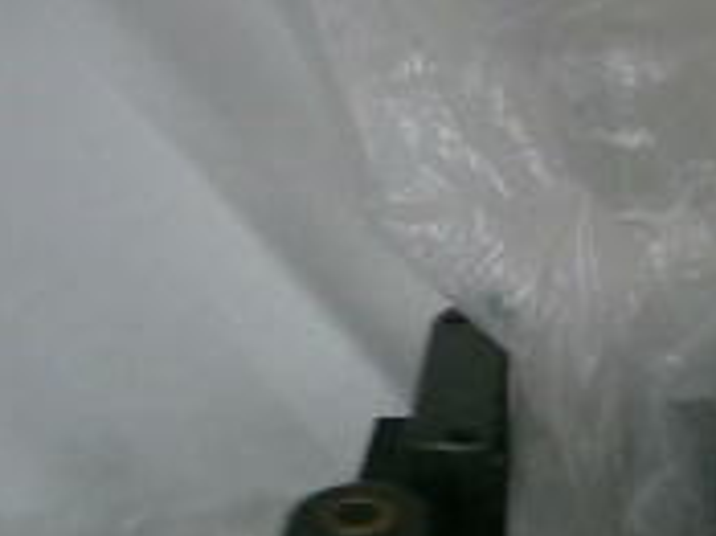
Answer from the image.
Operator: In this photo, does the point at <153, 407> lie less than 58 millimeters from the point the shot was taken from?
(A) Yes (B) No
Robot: B
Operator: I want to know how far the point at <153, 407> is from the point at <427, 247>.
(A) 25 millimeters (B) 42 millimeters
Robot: B
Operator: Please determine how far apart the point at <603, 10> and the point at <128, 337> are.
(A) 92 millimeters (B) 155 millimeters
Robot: A
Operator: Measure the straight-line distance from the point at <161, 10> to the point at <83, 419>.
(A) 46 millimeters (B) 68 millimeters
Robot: B
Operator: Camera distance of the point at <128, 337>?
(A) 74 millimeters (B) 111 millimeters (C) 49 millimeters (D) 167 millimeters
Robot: B
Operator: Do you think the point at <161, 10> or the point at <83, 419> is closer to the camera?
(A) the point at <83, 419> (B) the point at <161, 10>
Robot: A
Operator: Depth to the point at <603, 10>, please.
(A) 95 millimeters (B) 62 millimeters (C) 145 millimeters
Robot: C
